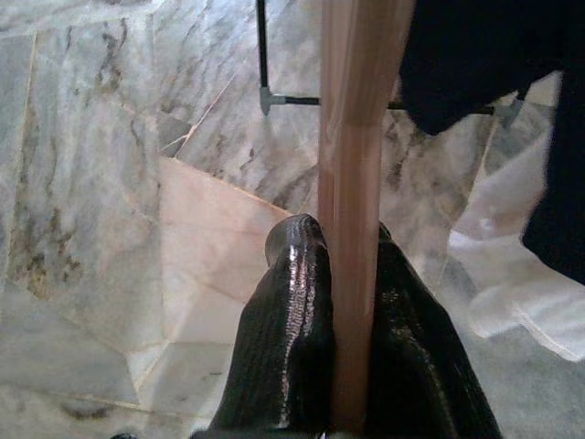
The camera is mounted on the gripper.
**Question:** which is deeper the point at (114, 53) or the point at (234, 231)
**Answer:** the point at (114, 53)

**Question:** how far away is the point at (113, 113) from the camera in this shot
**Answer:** about 856 mm

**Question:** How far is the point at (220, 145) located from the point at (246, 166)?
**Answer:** about 79 mm

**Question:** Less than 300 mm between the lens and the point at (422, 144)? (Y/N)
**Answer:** N

